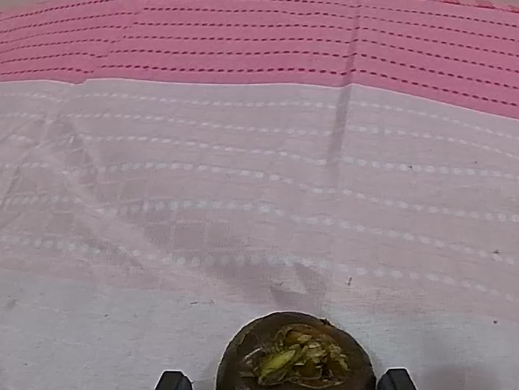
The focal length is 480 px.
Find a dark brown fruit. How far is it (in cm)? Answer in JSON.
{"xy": [296, 384], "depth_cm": 10.7}
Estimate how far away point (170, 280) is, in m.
0.149
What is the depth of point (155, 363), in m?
0.131
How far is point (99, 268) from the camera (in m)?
0.153
